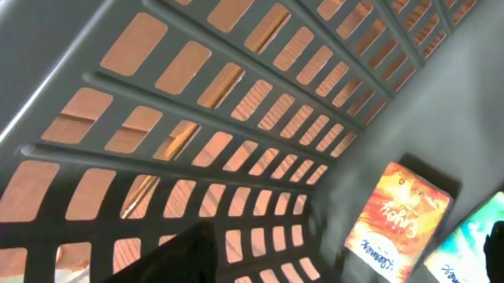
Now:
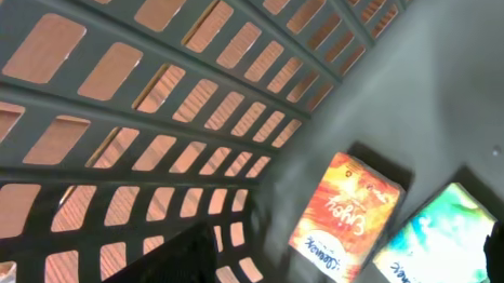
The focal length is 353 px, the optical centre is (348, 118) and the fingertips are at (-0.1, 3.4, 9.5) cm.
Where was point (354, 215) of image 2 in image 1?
[407, 219]
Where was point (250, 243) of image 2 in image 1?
[308, 244]
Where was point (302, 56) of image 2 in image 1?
[362, 75]
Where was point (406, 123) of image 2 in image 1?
[453, 136]
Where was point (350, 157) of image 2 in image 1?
[402, 166]
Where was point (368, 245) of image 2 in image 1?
[420, 247]
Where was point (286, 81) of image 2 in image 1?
[347, 97]
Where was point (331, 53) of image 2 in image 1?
[386, 72]
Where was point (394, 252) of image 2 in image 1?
[444, 254]
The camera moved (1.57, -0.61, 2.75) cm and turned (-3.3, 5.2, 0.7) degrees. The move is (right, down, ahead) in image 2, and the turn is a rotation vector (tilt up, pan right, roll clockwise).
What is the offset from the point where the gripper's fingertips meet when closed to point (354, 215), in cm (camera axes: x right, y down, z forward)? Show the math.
In image 1: (407, 219)
Lens distortion: small
With the camera's turn undone = (407, 219) rotated by (3.3, -5.2, -0.7) degrees = (375, 196)
Shift in x = 375 - 354 = 21 px
Pixels from centre = 375 - 348 = 27 px
Depth = (focal length * move right - pixels from centre * move ahead) / shift = (353 * 1.57 - 27 * 2.75) / 21 = (554.21 - 74.25) / 21 = 479.96 / 21 = 22.9 cm
Right of the camera = (x - centre x) * depth / focal length = (354 - 348) * 22.9 / 353 = 0.4 cm
Down from the camera = (y - centre y) * depth / focal length = (215 - 118) * 22.9 / 353 = 6.3 cm
Offset = (right, down, depth) - fingertips = (0.4, 6.3, 22.9) - (-0.1, 3.4, 9.5) = (0.5, 2.9, 13.4) cm
Between the fingers? no
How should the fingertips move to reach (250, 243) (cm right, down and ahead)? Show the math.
In image 1: (308, 244)
Lens distortion: small
With the camera's turn undone = (308, 244) rotated by (3.3, -5.2, -0.7) degrees = (278, 224)
Shift in x = 278 - 250 = 28 px
Pixels from centre = 278 - 348 = -70 px
Depth = (focal length * move right - pixels from centre * move ahead) / shift = (353 * 1.57 - (-70) * 2.75) / 28 = (554.21 - (-192.5)) / 28 = 746.71 / 28 = 26.7 cm
Right of the camera = (x - centre x) * depth / focal length = (250 - 348) * 26.7 / 353 = -7.4 cm
Down from the camera = (y - centre y) * depth / focal length = (243 - 118) * 26.7 / 353 = 9.5 cm
Offset = (right, down, depth) - fingertips = (-7.4, 9.5, 26.7) - (-0.1, 3.4, 9.5) = (-7.3, 6.1, 17.2) cm
Between the fingers? no
